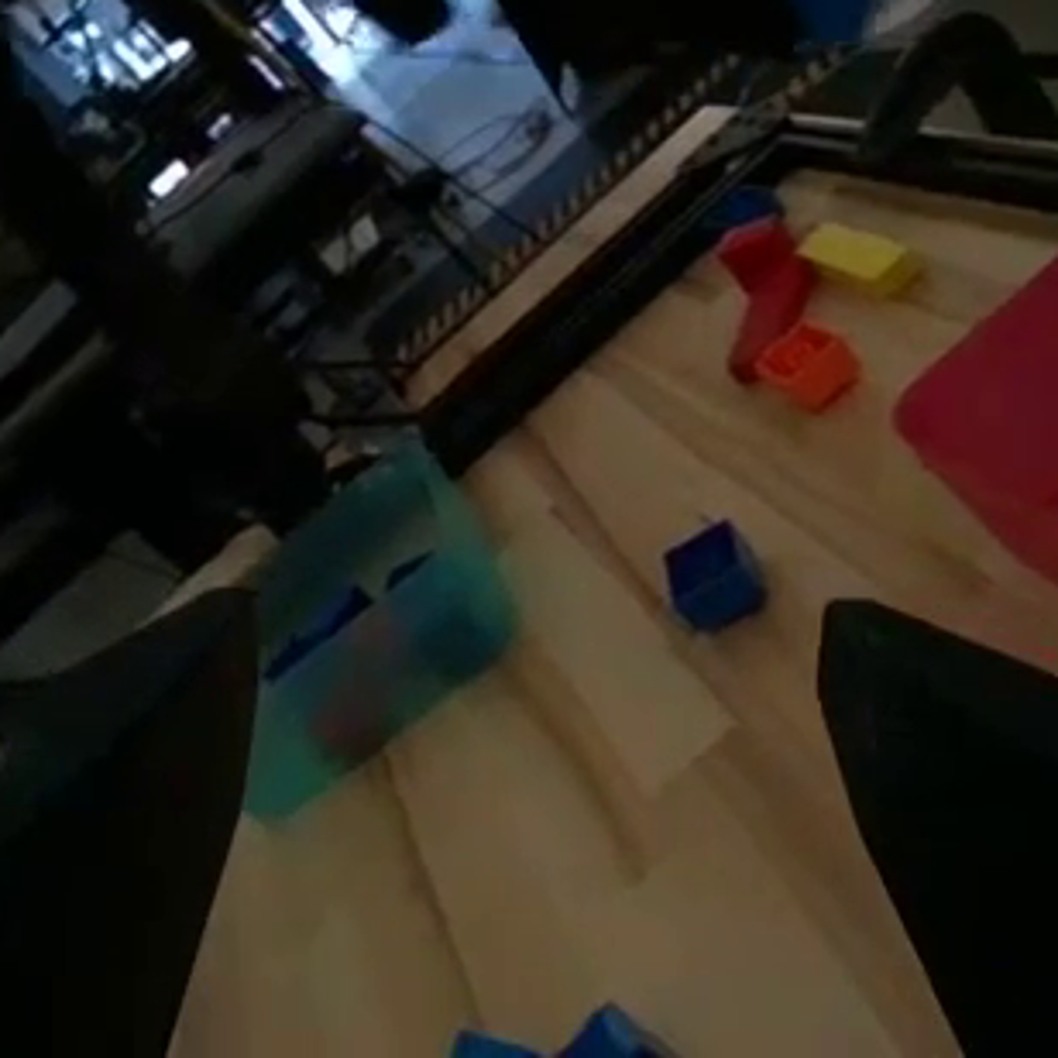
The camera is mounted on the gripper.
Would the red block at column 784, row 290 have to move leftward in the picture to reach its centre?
yes

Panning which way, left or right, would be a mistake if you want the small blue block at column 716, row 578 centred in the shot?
left

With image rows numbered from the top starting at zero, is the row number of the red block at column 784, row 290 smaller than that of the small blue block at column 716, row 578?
yes

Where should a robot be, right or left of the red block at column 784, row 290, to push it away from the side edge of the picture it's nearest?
right

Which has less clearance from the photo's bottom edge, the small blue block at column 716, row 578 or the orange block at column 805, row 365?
the small blue block

